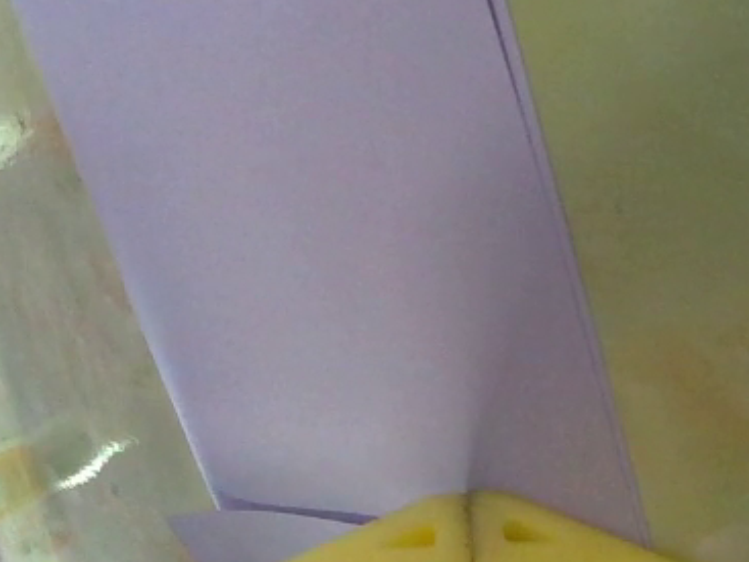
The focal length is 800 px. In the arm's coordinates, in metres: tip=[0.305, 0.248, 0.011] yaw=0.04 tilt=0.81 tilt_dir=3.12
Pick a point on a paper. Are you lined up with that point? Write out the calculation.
Paper: at (288, 135)
Going straight down, the gripper lands at: (484, 519)
Error right in the picture ≈ -0.030 m
Error up in the picture ≈ 0.042 m
Picture right, in the arm's axes = (cos(yaw), sin(yaw)) = (cos(0.04), sin(0.04)) = (0.999, 0.040)
Picture up, in the arm's axes = (-sin(yaw), cos(yaw)) = (-0.040, 0.999)
Move = error right × picture right + error up × picture up = -0.030 × (0.999, 0.040) + 0.042 × (-0.040, 0.999) = (-0.032, 0.041) m
New position = tip + move = (0.305, 0.248) + (-0.032, 0.041) = (0.273, 0.289) m
Length of the move = √((-0.032)² + 0.041²) = 0.052 m
Lined up (within 0.02 m)? 0.052 ≥ 0.02, so no
